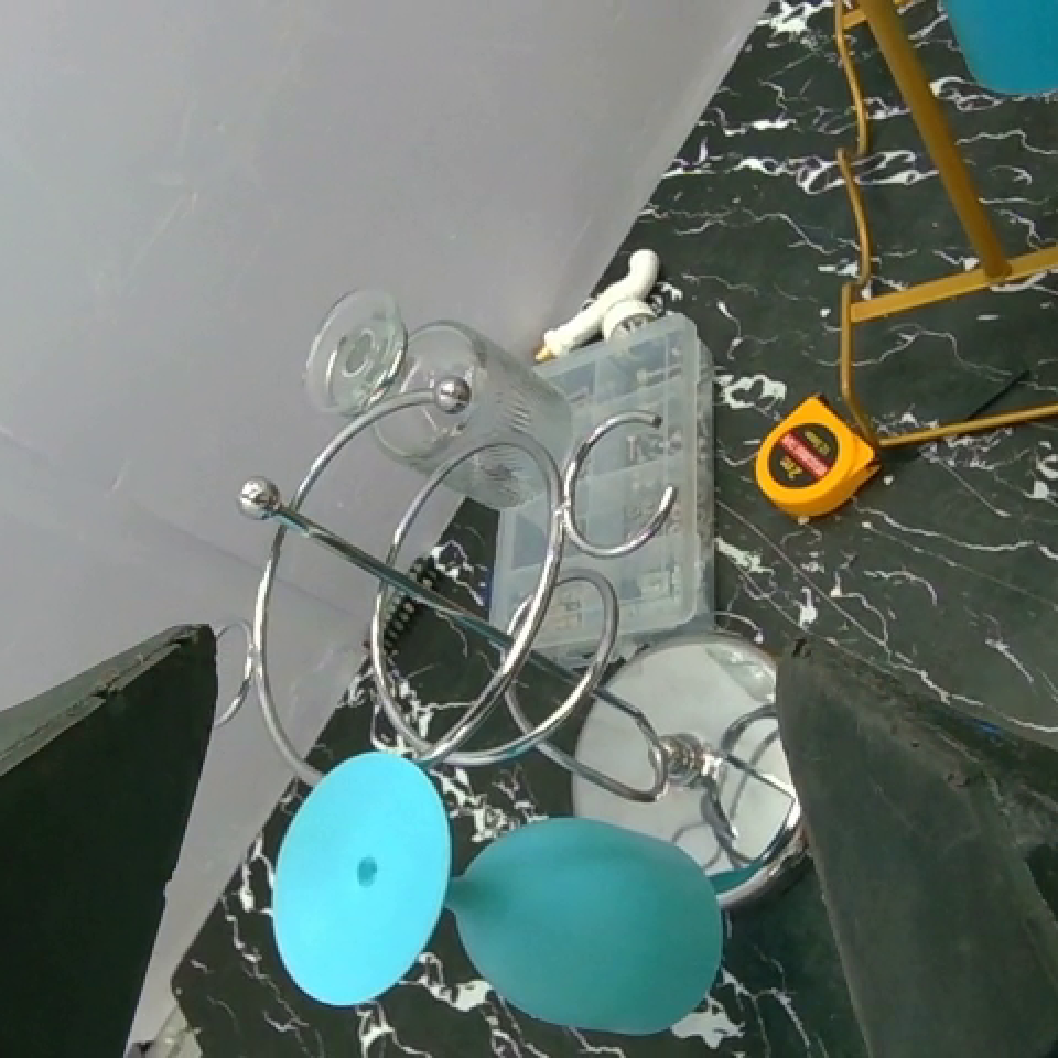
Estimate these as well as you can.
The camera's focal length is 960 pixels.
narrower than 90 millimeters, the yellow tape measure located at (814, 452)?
Yes
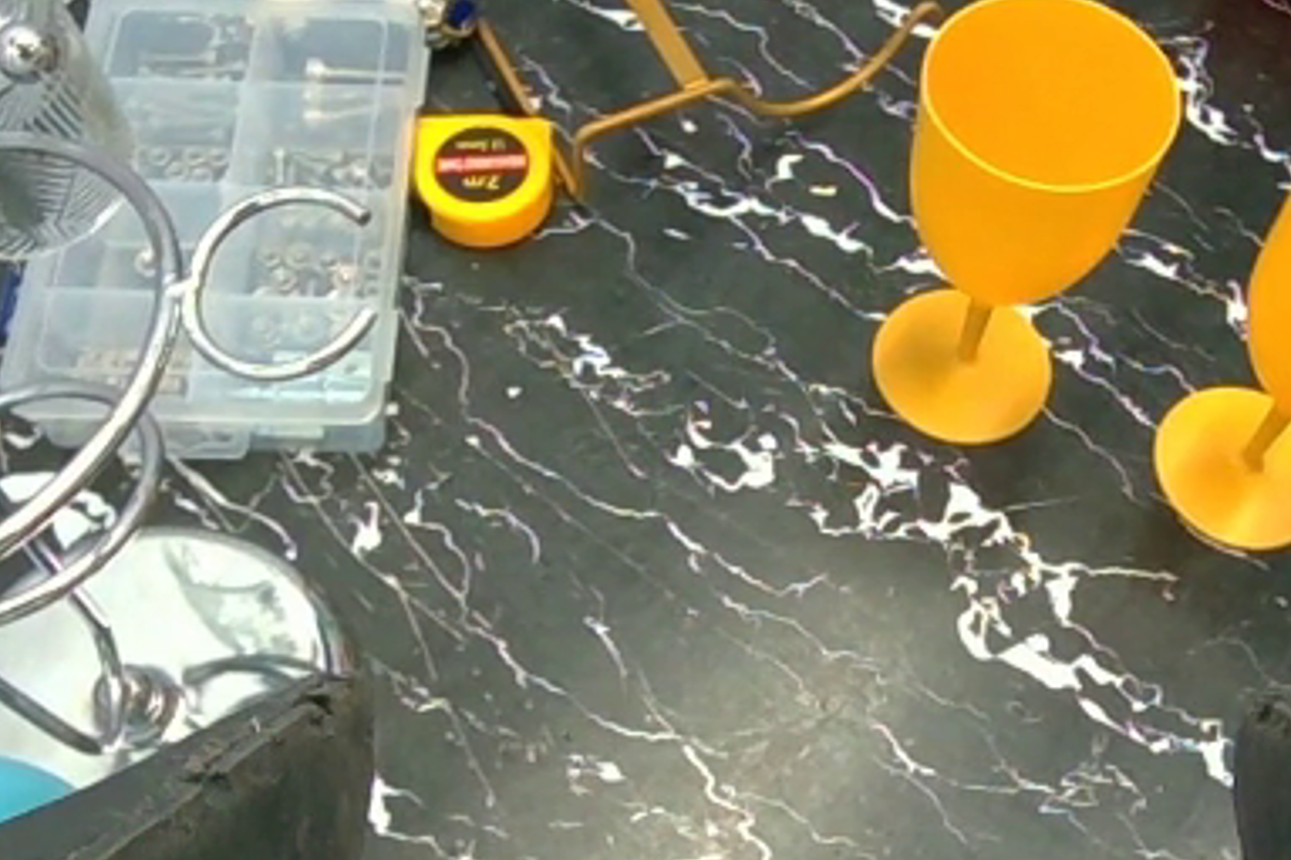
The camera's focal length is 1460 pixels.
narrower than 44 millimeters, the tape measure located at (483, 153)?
No
